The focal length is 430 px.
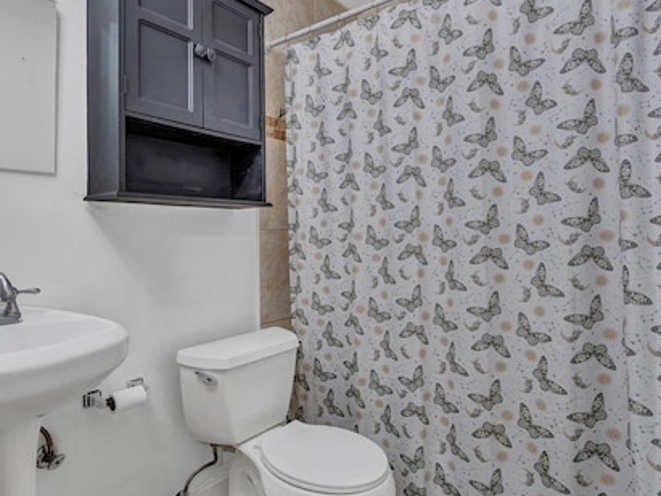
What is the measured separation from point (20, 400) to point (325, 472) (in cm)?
84

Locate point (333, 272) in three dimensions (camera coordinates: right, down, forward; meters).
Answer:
(0.01, 0.10, 1.80)

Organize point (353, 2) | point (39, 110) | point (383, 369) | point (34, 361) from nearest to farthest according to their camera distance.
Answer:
point (34, 361) < point (39, 110) < point (383, 369) < point (353, 2)

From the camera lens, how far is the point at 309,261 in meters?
1.86

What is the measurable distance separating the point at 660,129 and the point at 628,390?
0.69 meters

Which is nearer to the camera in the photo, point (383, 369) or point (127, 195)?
point (127, 195)

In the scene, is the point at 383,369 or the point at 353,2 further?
the point at 353,2

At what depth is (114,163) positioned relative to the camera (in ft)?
3.93

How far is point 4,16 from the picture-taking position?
1.09 metres

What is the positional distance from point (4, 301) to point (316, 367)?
3.90 ft

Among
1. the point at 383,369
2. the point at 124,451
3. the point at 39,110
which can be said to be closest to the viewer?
the point at 39,110

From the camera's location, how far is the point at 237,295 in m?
1.81

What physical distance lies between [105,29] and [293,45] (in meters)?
0.87

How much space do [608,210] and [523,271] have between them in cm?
28

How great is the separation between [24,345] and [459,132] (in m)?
1.42

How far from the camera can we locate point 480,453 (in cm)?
147

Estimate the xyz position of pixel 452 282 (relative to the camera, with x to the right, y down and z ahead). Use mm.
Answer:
(408, 115, 1506)

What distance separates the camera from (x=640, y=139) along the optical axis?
1211 millimetres

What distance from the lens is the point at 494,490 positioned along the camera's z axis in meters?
1.45

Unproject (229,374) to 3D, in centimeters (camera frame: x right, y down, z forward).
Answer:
(-35, 42, 143)

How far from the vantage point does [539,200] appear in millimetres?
1356

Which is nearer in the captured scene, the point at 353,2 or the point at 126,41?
the point at 126,41

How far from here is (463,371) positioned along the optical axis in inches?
58.7
